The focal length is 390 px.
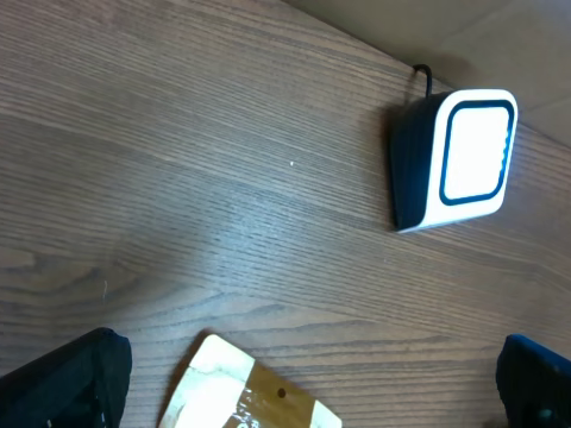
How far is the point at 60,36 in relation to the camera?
282mm

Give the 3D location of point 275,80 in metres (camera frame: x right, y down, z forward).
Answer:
(-0.008, -0.115, 0.334)

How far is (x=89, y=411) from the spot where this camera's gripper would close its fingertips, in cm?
4.9

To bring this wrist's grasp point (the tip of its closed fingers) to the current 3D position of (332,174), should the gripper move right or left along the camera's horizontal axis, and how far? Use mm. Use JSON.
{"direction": "right", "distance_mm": 38}

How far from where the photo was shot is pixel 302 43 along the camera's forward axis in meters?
0.344

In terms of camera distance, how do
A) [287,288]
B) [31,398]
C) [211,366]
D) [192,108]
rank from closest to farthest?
[31,398] → [211,366] → [192,108] → [287,288]

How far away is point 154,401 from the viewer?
0.973 feet

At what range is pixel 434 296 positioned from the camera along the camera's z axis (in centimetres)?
38.5

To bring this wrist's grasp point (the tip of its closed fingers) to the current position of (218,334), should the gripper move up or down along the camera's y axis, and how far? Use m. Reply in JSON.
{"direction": "down", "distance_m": 0.063}

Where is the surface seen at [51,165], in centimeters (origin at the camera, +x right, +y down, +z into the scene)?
(-16.3, -3.4, 27.8)

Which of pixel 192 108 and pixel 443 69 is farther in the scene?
pixel 443 69

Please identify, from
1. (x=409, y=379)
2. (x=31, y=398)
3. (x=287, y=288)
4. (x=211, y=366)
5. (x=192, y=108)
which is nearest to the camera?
(x=31, y=398)

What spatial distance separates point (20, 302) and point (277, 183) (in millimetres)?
203

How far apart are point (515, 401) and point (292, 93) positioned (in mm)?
298

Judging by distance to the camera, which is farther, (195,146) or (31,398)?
(195,146)

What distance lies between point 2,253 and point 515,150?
1.611ft

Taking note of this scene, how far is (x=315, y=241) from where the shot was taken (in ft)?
1.125

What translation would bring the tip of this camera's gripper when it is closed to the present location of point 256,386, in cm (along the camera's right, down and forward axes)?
(-2.7, 9.9, 20.2)

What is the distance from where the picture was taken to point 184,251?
30.6 cm

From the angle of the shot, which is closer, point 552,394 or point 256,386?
point 552,394

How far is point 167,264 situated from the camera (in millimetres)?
302

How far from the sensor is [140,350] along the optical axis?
0.966 feet

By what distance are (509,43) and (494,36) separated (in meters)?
0.016

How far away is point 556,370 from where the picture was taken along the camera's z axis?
71 mm

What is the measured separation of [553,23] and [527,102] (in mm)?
127

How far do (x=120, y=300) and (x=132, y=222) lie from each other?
2.26 inches

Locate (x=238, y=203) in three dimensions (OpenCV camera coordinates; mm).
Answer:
(-38, -8, 321)
